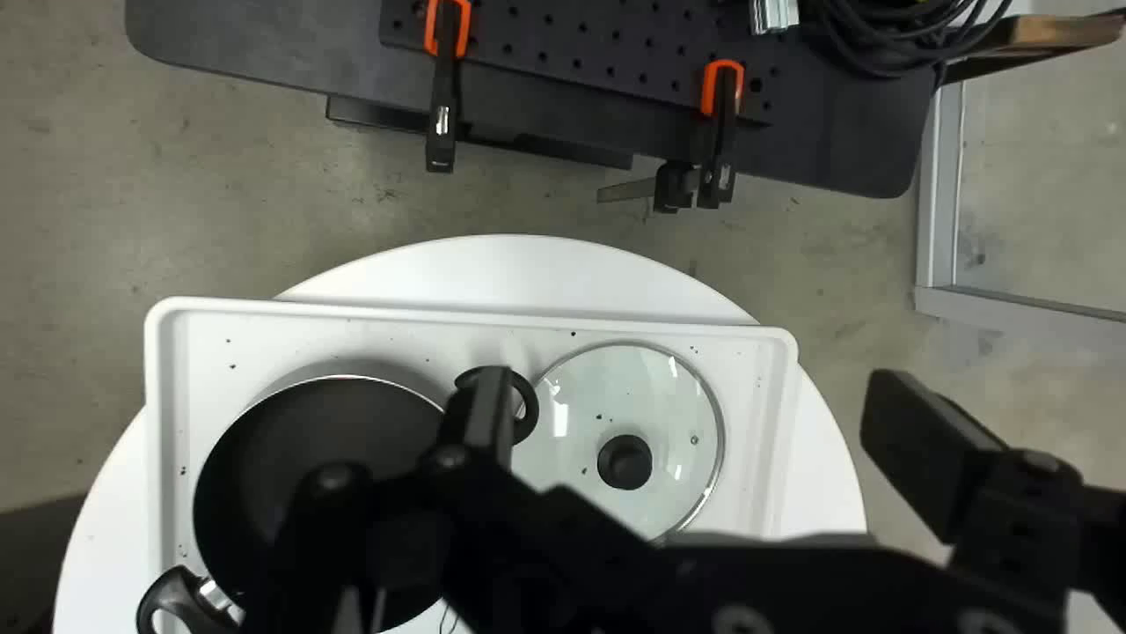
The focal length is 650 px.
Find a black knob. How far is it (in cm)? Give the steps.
Position in the image: (623, 456)
Edges: (597, 462), (652, 462)
Size in pixels = 652 - 597 = 55 px
Physical size ≈ 5.8 cm
Depth = focal length · physical size / size in pixels = 650 · 5.8 / 55 = 68.5 cm
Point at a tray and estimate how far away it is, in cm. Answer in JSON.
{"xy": [224, 344], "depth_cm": 64.0}
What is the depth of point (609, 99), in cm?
50.6
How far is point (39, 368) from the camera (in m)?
1.355
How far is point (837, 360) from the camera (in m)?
1.743
